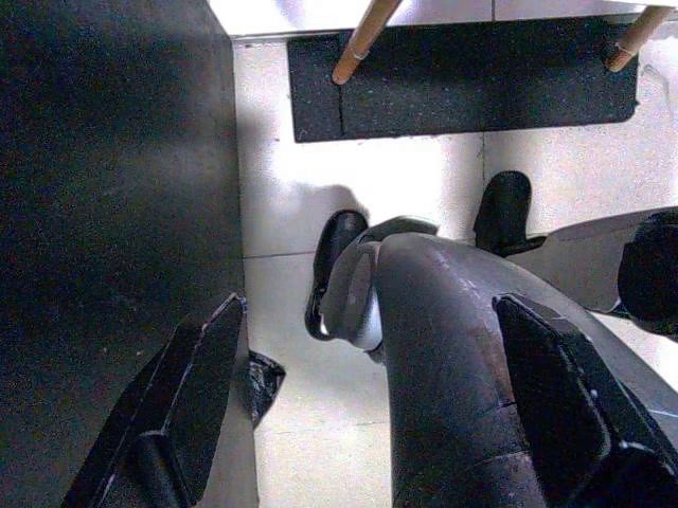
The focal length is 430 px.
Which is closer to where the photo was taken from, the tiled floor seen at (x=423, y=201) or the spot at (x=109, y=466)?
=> spot at (x=109, y=466)
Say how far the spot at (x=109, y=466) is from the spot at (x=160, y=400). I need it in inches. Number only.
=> 0.5
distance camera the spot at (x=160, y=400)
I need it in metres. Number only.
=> 0.072
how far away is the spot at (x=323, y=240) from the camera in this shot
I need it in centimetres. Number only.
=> 64.7
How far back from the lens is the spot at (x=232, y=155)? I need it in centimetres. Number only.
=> 58.5
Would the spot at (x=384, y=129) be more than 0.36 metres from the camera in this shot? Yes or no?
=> yes
